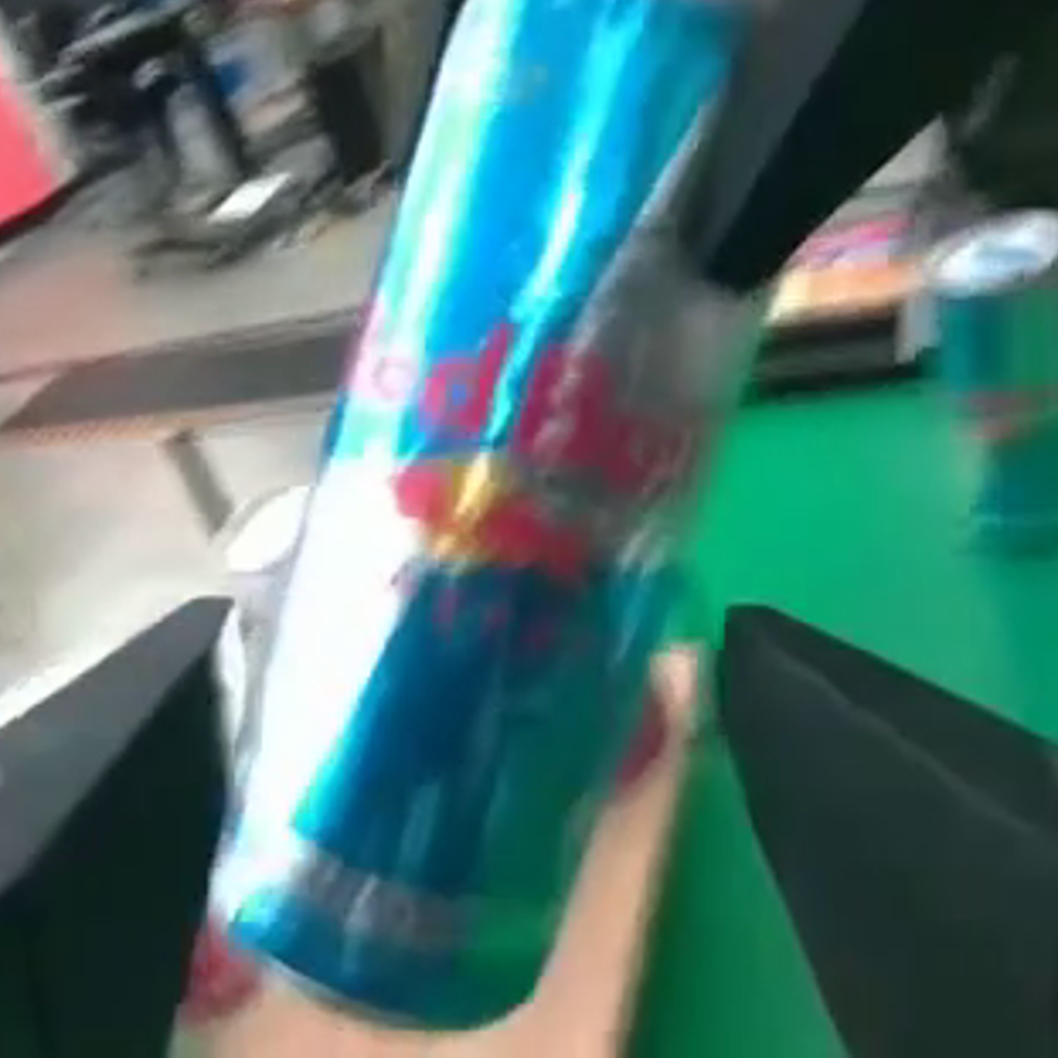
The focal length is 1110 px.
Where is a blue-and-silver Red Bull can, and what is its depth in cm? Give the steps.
Location: (549, 355)
Opposite edges: (336, 421), (674, 525)
Apparent size = √((674 - 336)² + (525 - 421)²) = 354 px
Real size ≈ 4.3 cm
Distance from the camera = focal length × real size / apparent size = 1110 × 4.3 / 354 = 13.5 cm
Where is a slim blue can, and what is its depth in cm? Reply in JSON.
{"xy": [1008, 263], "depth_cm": 42.6}
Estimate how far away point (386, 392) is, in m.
0.133
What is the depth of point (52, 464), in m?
3.260
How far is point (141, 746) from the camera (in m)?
0.074
